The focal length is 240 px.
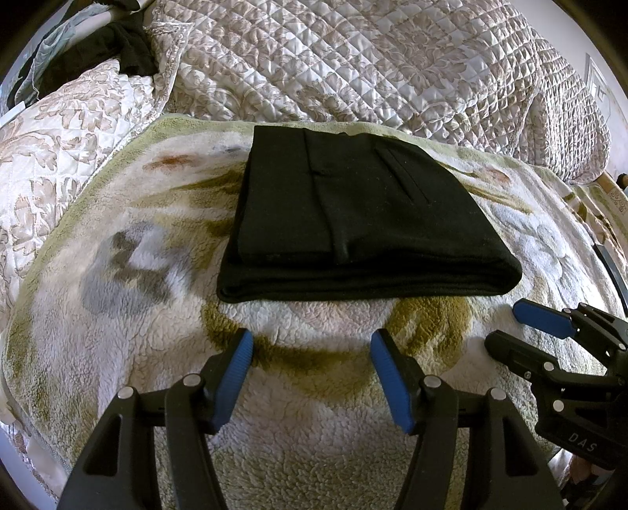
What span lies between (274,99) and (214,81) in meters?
0.120

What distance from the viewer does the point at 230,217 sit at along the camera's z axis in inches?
7.25

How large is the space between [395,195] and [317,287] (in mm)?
86

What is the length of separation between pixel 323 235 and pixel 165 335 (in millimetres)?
101

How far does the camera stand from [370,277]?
13.0cm

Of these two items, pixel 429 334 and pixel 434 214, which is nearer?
pixel 429 334

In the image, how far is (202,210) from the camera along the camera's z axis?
183mm

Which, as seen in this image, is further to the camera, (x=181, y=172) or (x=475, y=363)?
(x=181, y=172)

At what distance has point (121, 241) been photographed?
147mm

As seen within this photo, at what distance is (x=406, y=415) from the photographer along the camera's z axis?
0.062 meters

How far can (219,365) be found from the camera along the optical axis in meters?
0.083

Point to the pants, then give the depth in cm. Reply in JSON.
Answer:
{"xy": [364, 219], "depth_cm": 13.8}

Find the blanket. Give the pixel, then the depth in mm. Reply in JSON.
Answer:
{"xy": [117, 314], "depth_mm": 108}

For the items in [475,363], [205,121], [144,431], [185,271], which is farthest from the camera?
[205,121]

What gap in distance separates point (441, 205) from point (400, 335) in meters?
0.098

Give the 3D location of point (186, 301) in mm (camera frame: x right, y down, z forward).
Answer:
(-72, 19, 127)

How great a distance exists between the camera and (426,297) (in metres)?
0.133

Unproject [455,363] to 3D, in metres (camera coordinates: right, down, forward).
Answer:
(0.080, 0.052, 0.107)

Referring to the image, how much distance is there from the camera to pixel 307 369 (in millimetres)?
109
